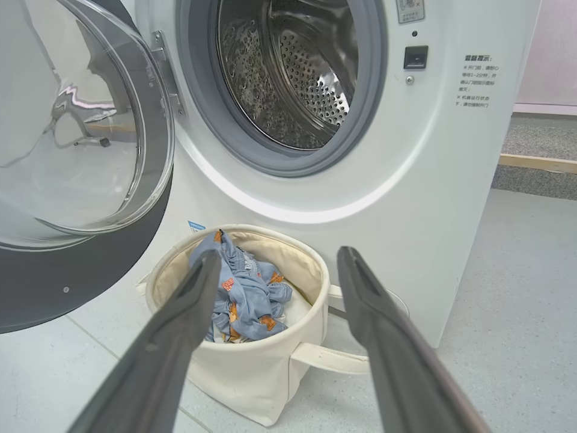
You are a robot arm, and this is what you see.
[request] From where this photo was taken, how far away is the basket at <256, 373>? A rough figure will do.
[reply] The camera sees the basket at <256, 373> at a depth of 38 cm.
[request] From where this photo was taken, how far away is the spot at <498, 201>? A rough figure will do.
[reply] The camera sees the spot at <498, 201> at a depth of 92 cm.
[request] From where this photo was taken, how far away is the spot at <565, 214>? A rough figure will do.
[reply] The camera sees the spot at <565, 214> at a depth of 83 cm.
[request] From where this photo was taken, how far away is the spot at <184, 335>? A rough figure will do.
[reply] The camera sees the spot at <184, 335> at a depth of 7 cm.
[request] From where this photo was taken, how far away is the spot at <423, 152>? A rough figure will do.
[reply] The camera sees the spot at <423, 152> at a depth of 34 cm.
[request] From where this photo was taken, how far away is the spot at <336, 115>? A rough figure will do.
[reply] The camera sees the spot at <336, 115> at a depth of 78 cm.
